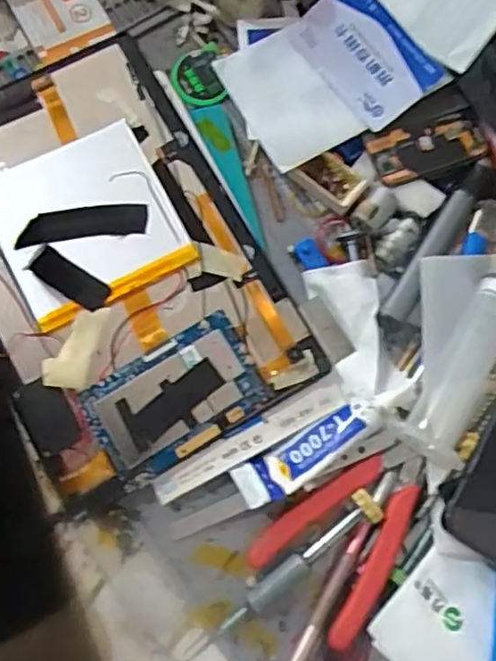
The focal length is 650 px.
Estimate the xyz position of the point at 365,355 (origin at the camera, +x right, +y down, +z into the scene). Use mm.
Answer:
(67, 14, 372)

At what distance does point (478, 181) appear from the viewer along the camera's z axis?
39.1 centimetres

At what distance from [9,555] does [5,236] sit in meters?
0.33

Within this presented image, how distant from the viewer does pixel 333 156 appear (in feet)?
1.26

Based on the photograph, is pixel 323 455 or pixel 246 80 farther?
pixel 246 80

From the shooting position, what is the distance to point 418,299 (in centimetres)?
37.0

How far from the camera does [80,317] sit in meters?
0.35

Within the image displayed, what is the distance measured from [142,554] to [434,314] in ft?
0.68

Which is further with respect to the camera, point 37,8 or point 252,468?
point 37,8

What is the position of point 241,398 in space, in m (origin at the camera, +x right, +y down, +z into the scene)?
(-0.004, 0.036, 0.353)

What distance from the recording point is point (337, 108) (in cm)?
38.8

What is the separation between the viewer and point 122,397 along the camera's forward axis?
1.132ft

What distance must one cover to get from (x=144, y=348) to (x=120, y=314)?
2.3cm

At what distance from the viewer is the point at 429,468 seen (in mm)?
362

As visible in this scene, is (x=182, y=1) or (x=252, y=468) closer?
(x=252, y=468)

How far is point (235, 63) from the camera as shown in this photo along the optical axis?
15.52 inches

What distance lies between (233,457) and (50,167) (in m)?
0.20

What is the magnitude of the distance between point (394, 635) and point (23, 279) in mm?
262

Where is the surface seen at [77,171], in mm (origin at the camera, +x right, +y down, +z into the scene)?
(-98, -91, 366)

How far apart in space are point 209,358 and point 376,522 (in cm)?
12.2

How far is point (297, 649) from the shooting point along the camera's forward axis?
34.4 centimetres
